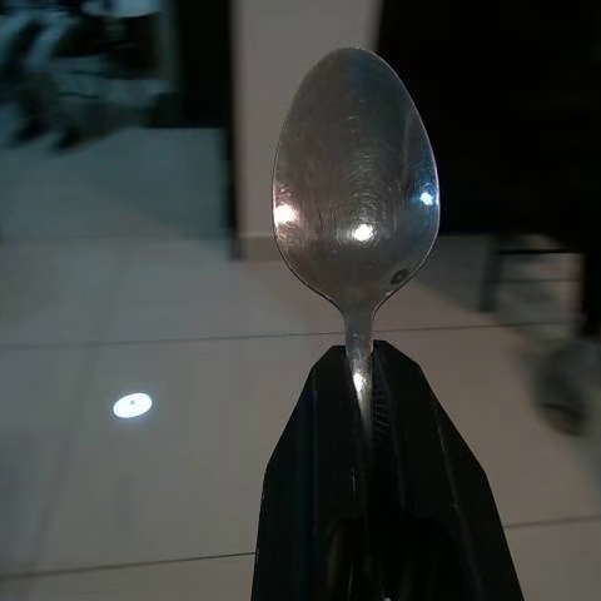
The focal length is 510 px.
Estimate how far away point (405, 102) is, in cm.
12.1
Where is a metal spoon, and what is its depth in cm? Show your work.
Position in the image: (356, 175)
Edges: (276, 241), (435, 241)
Apparent size = 435 - 276 = 159 px
True size: about 3.7 cm
Distance from the camera = focal length * true size / apparent size = 510 * 3.7 / 159 = 11.9 cm
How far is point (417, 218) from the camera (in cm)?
11.5
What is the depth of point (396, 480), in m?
0.07
